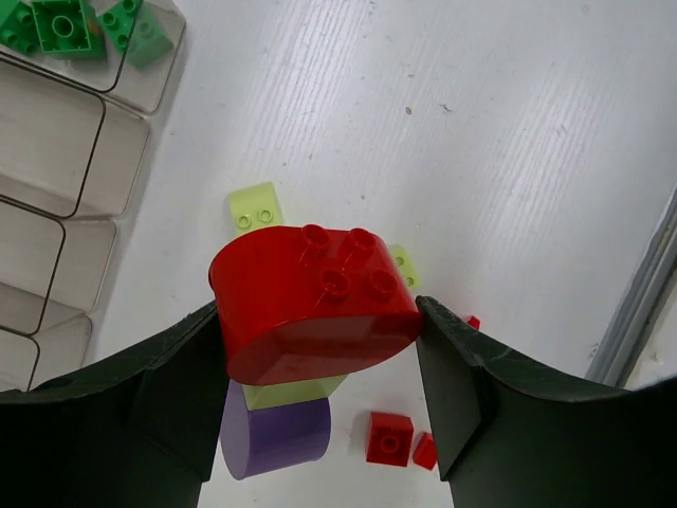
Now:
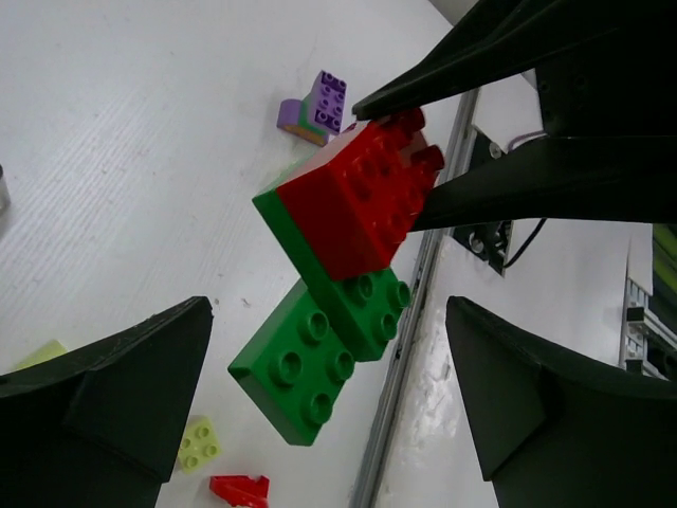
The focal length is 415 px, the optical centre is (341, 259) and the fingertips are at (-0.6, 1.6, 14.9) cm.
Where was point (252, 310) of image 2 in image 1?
[454, 119]
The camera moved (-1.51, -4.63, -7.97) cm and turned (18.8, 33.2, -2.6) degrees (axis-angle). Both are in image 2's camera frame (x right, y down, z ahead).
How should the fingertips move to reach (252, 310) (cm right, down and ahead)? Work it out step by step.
In image 1: (454, 119)
Lens distortion: small
Without the rotation = (454, 119) rotated by (-18.8, -33.2, 2.6) degrees = (208, 262)
Shift in y = 262 - 310 = -48 px
Pixels from centre = 262 - 259 = 3 px
Depth = (focal length · move down - pixels from centre · move ahead) / shift = (415 · (-4.63) - 3 · (-7.97)) / (-48) = (-1921.45 - (-23.91)) / (-48) = -1897.54 / (-48) = 39.5 cm
Right of the camera = (x - centre x) · depth / focal length = (252 - 341) · 39.5 / 415 = -8.5 cm
Down from the camera = (y - centre y) · depth / focal length = (310 - 259) · 39.5 / 415 = 4.9 cm
From the fingertips = (right, down, depth) - fingertips = (-8.5, 4.9, 39.5) - (-0.6, 1.6, 14.9) = (-7.9, 3.3, 24.6) cm
Between the fingers? no
